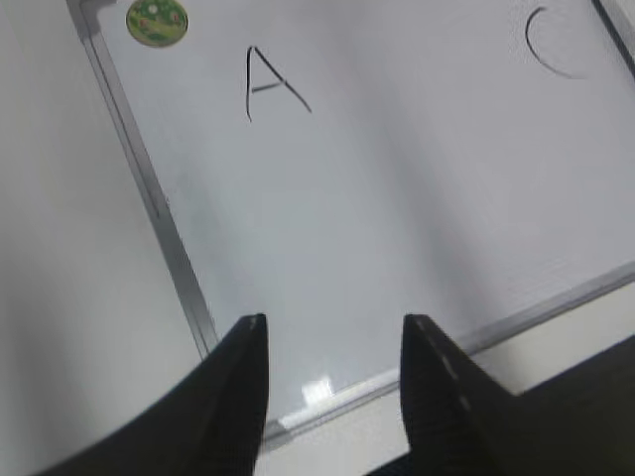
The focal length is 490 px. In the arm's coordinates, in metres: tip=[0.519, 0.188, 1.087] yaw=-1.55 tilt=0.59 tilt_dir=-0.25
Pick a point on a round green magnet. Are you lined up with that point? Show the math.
Round green magnet: pixel (158, 19)
Spot straight below the gripper: (256, 328)
Gap right in the image ≈ -0.102 m
Gap up in the image ≈ 0.286 m
Image right, in the arm's axes = (cos(yaw), sin(yaw)) = (cos(-1.55), sin(-1.55)) = (0.021, -1.000)
Image up, in the arm's axes = (-sin(yaw), cos(yaw)) = (1.000, 0.021)
Move = gap right · image right + gap up · image up = -0.102 · (0.021, -1.000) + 0.286 · (1.000, 0.021) = (0.284, 0.108) m
Goal = tip + move = (0.519, 0.188) + (0.284, 0.108) = (0.803, 0.296) m
Distance to move = √(0.284² + 0.108²) = 0.304 m
Lined up (within 0.02 m)? 0.304 ≥ 0.02, so no
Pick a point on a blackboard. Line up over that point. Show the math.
Blackboard: pixel (397, 219)
Spot straight below the gripper: (256, 328)
Gap right in the image ≈ 0.131 m
Gap up in the image ≈ 0.103 m
Image right, in the arm's axes = (cos(yaw), sin(yaw)) = (cos(-1.55), sin(-1.55)) = (0.021, -1.000)
Image up, in the arm's axes = (-sin(yaw), cos(yaw)) = (1.000, 0.021)
Move = gap right · image right + gap up · image up = 0.131 · (0.021, -1.000) + 0.103 · (1.000, 0.021) = (0.106, -0.129) m
Goal = tip + move = (0.519, 0.188) + (0.106, -0.129) = (0.625, 0.059) m
Distance to move = √(0.106² + (-0.129)²) = 0.167 m
Already lined up (within 0.02 m)? 0.167 ≥ 0.02, so no
